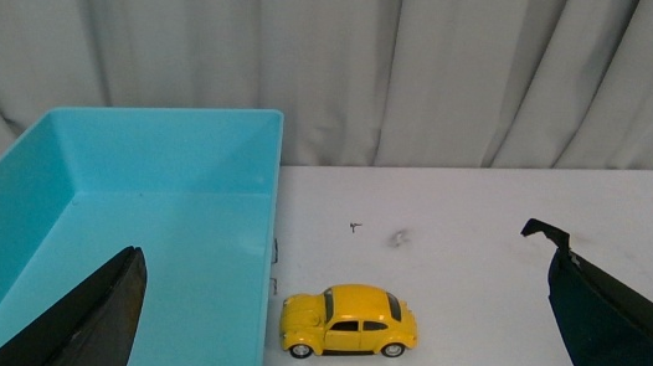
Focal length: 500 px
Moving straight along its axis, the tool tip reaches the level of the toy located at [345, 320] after 17.3 cm.
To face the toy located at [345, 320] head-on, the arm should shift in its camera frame down.
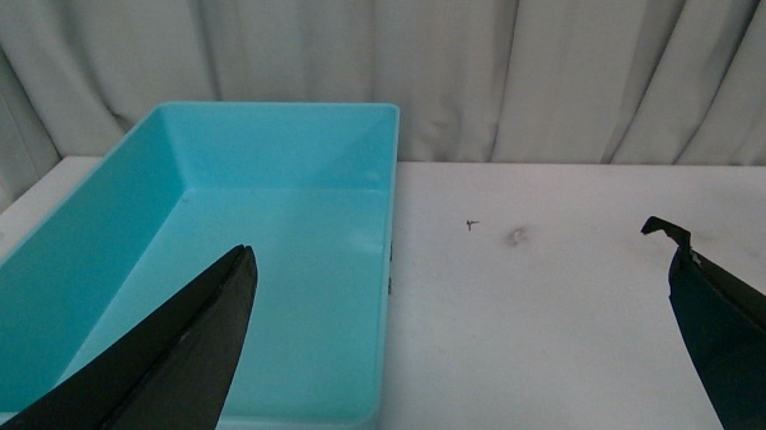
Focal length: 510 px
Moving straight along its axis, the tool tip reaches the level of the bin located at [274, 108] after 37.1 cm.
